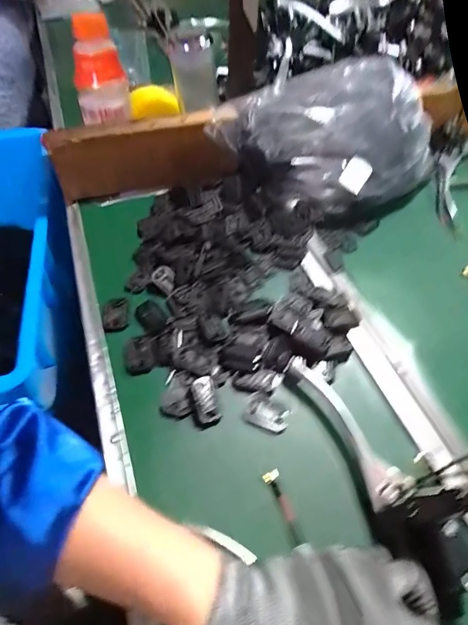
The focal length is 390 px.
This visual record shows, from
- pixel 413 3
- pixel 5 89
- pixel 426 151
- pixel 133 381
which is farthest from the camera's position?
pixel 5 89

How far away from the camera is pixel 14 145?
2.272ft

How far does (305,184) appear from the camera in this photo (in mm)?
503

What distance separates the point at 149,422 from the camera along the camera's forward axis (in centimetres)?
35.4

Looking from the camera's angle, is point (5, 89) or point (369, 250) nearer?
point (369, 250)

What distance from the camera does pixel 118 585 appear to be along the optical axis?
8.98 inches

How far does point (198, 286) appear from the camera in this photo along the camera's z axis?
1.453 ft

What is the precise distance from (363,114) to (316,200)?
0.132 m

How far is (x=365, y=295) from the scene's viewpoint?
1.522ft

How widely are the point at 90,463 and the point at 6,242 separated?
0.662 meters

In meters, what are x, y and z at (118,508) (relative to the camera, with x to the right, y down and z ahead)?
(-0.075, 0.127, 0.255)

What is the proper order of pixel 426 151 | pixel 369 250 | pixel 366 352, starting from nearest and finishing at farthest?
pixel 366 352 → pixel 369 250 → pixel 426 151

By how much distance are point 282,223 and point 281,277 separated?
0.076 meters

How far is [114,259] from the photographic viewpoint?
643mm

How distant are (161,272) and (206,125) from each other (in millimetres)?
211

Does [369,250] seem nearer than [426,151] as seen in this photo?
Yes

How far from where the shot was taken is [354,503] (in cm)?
31.3

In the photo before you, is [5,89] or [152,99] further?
[5,89]

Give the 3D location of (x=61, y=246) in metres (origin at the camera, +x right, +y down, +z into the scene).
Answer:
(-0.231, -0.088, 0.528)

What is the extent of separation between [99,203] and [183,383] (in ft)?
1.034

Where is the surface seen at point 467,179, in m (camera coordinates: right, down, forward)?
(0.368, -0.209, 0.619)

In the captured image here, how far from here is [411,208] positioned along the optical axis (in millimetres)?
564

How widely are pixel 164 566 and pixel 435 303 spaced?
1.278 feet
